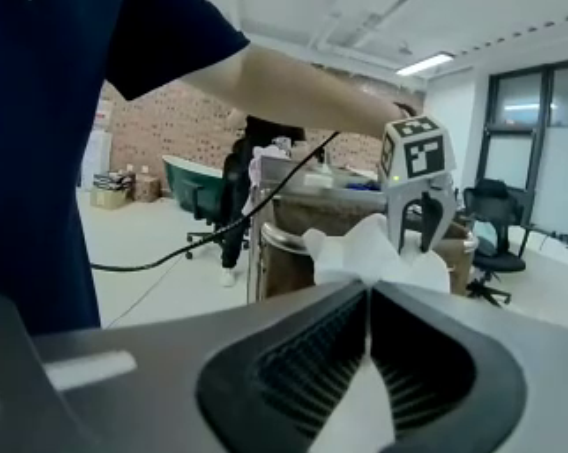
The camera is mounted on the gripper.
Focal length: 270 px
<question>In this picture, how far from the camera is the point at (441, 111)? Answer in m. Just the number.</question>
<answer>3.49</answer>
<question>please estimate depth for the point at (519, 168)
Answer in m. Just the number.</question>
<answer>2.41</answer>
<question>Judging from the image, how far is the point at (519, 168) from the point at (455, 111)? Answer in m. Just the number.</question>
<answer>1.35</answer>
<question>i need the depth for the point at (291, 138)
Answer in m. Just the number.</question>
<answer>1.93</answer>
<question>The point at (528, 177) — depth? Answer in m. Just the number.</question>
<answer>2.26</answer>
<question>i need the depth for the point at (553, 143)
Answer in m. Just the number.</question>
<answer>1.89</answer>
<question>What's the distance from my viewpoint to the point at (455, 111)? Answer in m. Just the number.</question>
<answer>3.15</answer>
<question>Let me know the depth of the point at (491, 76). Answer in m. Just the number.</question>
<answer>2.64</answer>
